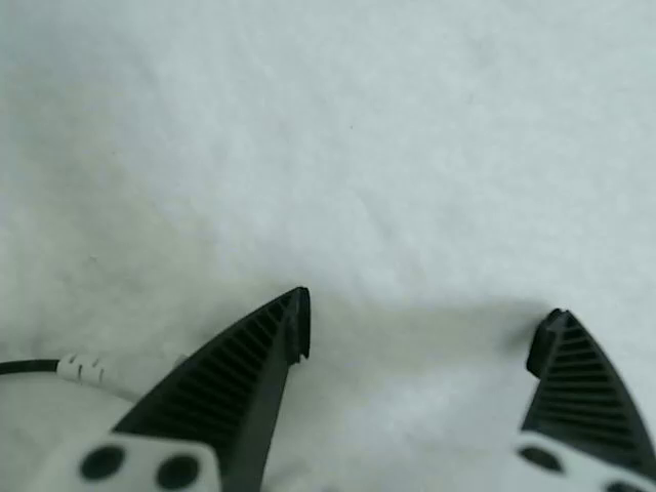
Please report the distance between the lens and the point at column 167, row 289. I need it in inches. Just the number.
5.1
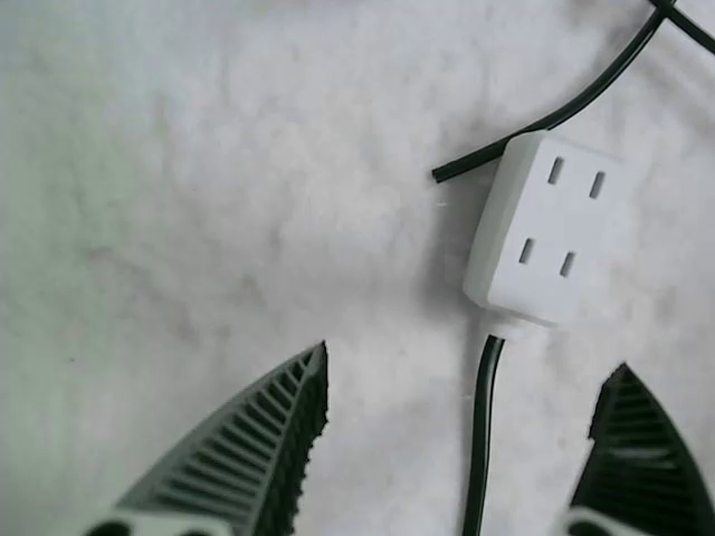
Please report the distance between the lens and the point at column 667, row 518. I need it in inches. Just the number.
3.1
